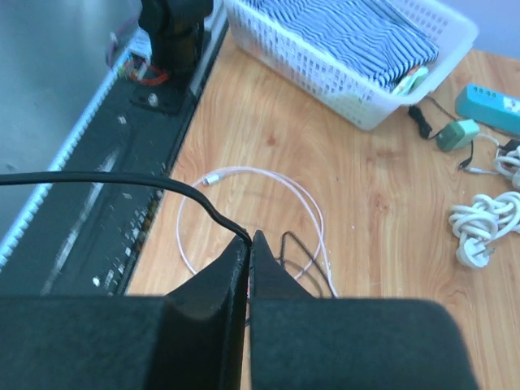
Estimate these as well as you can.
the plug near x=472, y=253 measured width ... 3.6 cm
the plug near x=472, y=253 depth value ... 38.9 cm
